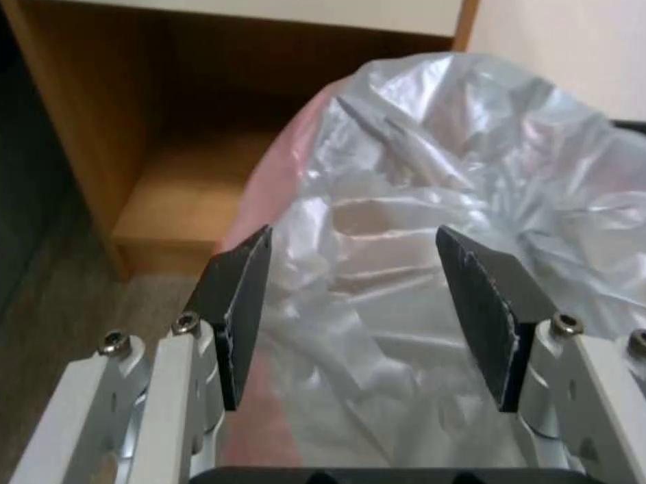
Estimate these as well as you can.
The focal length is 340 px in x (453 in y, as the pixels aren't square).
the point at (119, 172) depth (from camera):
432 mm
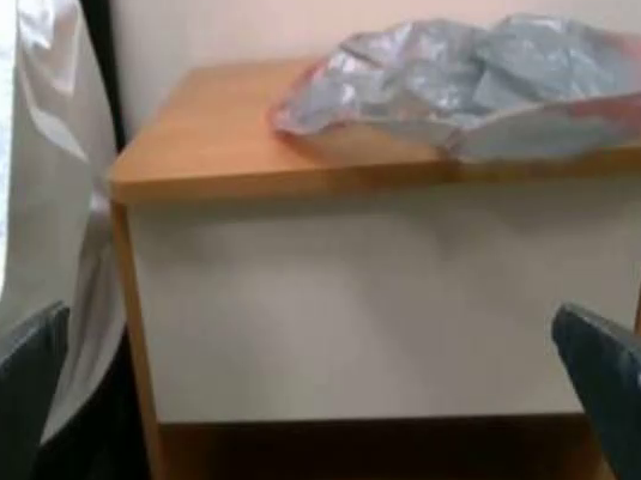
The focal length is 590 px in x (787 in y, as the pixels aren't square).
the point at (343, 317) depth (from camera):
438 mm
